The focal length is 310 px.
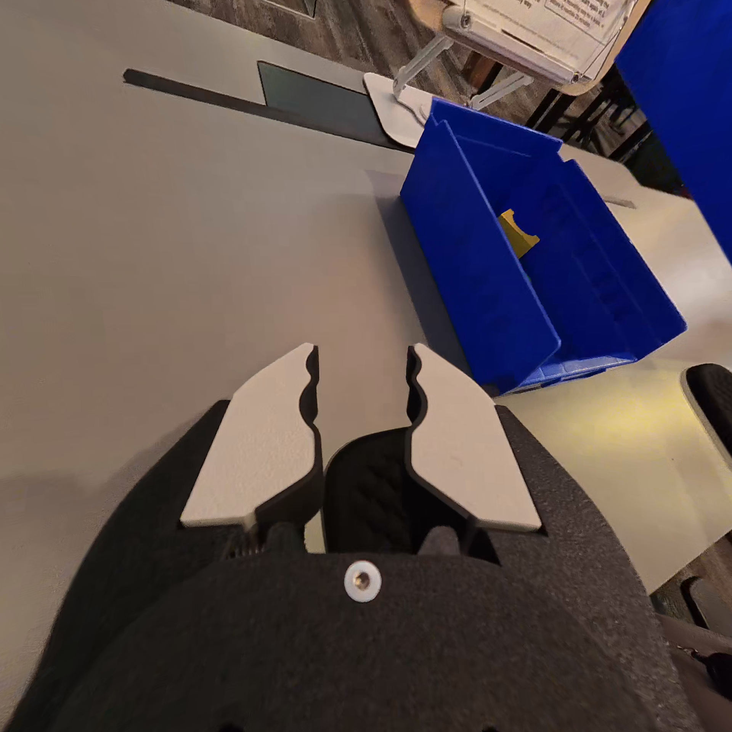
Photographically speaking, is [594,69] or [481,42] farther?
[594,69]

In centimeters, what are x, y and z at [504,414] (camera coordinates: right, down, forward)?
(4.1, 1.4, 9.1)

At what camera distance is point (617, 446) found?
1.169 ft

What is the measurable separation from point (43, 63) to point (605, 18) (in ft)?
2.010

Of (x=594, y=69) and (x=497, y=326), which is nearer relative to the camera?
(x=497, y=326)

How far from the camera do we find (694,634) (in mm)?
312

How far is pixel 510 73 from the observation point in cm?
297.4

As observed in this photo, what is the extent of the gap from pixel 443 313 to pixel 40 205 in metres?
0.347

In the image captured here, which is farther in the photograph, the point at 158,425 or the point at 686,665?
the point at 686,665

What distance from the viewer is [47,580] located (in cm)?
15.4

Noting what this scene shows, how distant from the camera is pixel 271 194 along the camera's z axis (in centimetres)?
31.3

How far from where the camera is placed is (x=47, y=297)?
0.204 metres

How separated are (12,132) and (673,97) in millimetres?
563

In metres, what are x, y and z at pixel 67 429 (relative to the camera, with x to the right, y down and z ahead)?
(-0.175, 0.037, 0.180)

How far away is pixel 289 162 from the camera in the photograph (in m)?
0.342

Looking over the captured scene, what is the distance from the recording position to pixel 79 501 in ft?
0.558

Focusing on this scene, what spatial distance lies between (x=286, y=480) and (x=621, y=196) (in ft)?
3.200
